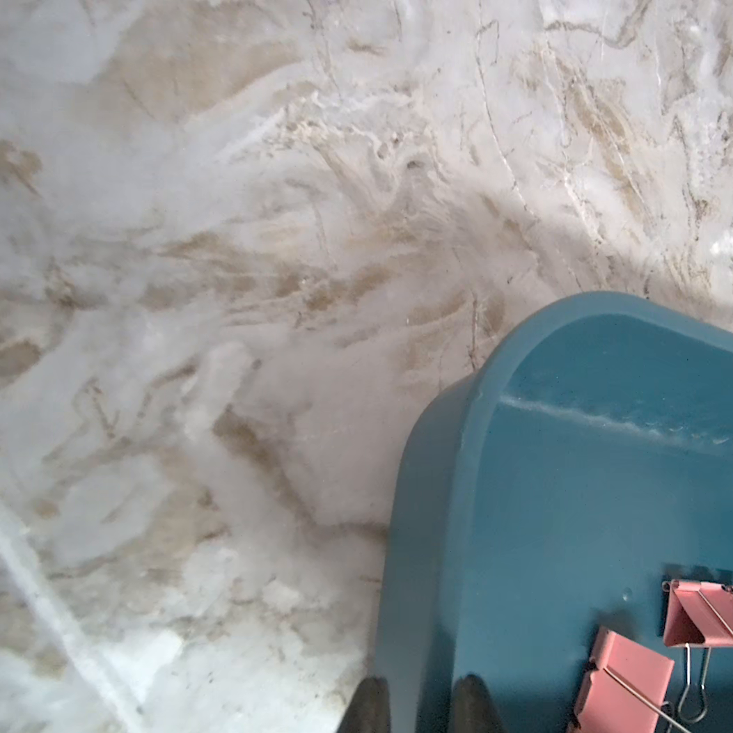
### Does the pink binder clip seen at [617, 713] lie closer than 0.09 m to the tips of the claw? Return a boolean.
False

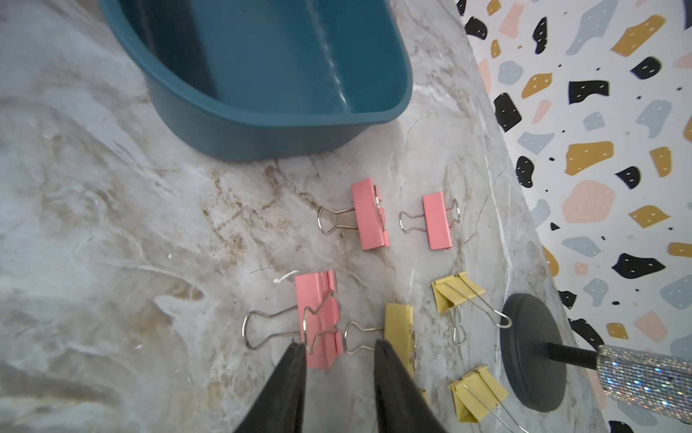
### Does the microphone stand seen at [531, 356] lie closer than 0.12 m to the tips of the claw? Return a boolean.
False

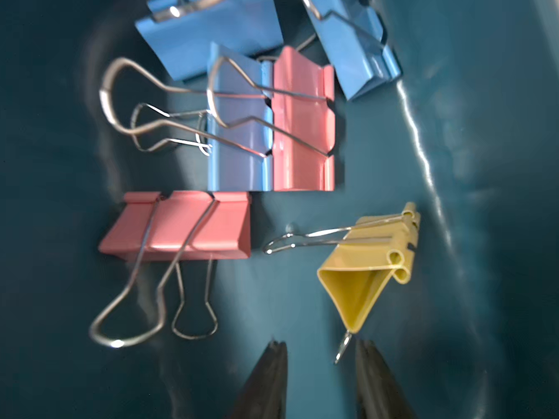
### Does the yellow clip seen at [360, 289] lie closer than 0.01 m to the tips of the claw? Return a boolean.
False

